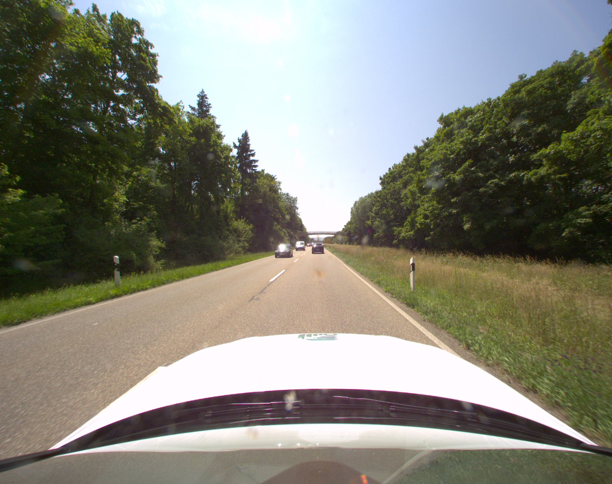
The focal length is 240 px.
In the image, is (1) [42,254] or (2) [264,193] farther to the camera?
(2) [264,193]

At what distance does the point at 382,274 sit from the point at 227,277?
7.16 metres

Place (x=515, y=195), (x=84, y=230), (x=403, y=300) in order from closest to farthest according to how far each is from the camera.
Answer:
(x=403, y=300) < (x=84, y=230) < (x=515, y=195)

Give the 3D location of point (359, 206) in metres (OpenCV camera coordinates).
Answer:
(14.30, -9.38, 63.73)

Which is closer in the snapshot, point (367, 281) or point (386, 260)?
point (367, 281)

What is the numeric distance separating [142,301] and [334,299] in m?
5.22

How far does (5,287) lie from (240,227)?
87.9 ft

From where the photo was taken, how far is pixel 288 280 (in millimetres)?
10091

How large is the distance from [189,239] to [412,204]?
2902cm

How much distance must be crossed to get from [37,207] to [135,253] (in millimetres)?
4945

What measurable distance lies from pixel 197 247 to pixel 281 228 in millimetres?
48781

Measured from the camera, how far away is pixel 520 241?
22.8 metres

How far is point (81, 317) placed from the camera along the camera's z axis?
5.37m

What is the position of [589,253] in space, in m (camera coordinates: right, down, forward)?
(17.00, 0.70, 13.91)

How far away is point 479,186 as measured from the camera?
17.2 metres

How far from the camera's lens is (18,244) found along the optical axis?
8077 millimetres

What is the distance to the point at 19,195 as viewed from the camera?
7.79 m

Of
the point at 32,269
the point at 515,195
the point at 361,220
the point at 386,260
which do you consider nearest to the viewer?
the point at 32,269

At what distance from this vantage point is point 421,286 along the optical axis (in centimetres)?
808

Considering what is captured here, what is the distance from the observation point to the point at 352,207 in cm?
6491

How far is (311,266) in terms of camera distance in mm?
15674

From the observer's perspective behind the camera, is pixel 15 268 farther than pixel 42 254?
No

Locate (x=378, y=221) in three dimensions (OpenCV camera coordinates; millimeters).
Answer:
(13818, -3889, 45831)
